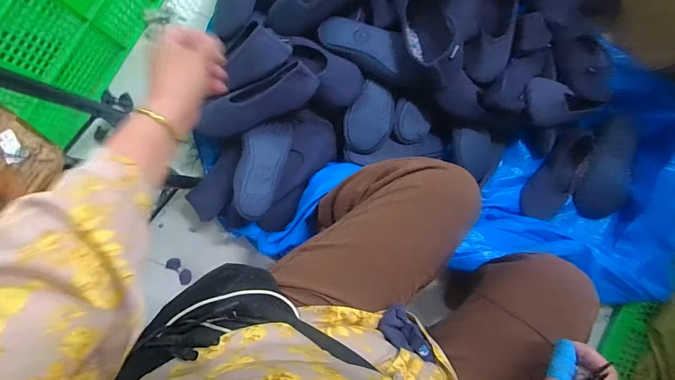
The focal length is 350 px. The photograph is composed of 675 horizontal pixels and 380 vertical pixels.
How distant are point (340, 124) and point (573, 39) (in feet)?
1.895

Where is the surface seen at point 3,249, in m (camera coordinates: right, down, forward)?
(-0.251, 0.045, 0.266)

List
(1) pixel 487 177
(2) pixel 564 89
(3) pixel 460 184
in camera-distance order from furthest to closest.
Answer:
(1) pixel 487 177, (2) pixel 564 89, (3) pixel 460 184

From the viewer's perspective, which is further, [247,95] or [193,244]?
[193,244]

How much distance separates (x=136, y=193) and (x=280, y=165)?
1.337 ft

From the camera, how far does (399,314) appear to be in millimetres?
408

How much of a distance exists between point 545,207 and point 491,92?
0.348m

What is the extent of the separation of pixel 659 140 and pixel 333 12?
0.796 m

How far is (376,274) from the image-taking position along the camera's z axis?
0.429 metres

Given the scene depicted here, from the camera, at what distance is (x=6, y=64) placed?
25.08 inches

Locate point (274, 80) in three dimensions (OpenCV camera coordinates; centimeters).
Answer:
(-12.2, -21.0, 68.1)

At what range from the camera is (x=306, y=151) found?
2.573 ft

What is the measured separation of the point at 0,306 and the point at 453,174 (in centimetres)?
44.2

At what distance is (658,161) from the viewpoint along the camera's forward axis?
821 millimetres

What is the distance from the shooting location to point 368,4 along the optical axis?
0.734 meters

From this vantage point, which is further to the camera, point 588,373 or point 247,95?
point 247,95

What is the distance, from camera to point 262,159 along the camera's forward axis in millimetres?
714

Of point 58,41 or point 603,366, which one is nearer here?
point 603,366

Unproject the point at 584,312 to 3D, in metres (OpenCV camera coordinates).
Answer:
(0.301, 0.150, 0.433)

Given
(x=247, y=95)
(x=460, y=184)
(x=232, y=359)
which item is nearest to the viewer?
(x=232, y=359)

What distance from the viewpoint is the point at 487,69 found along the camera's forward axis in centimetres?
76.5

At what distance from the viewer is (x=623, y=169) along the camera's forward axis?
0.865m

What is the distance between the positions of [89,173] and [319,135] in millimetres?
520
